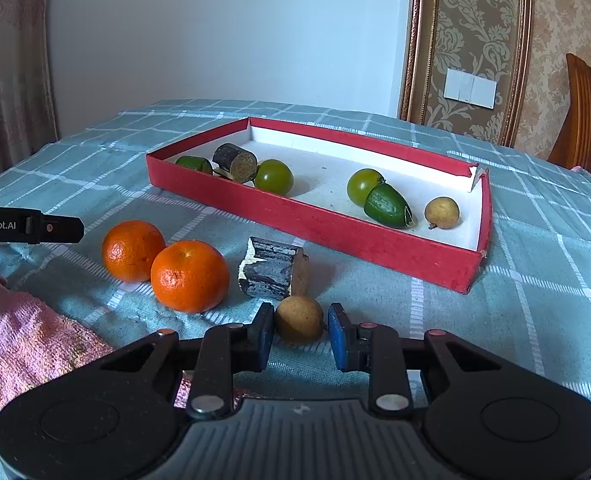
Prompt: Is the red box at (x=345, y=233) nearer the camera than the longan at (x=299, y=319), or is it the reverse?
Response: Pretty sure it's the longan.

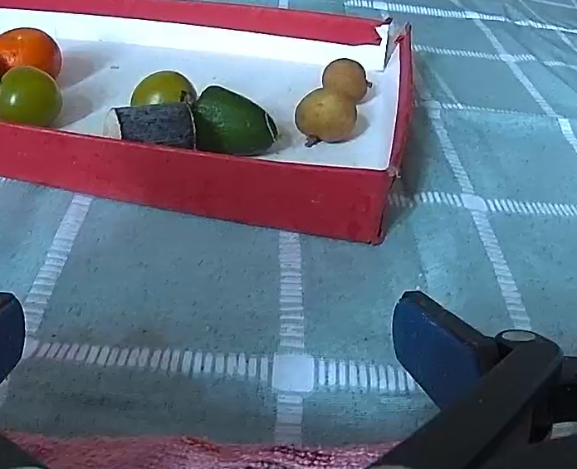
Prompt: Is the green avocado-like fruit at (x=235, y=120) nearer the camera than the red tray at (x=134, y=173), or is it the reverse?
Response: Pretty sure it's the red tray.

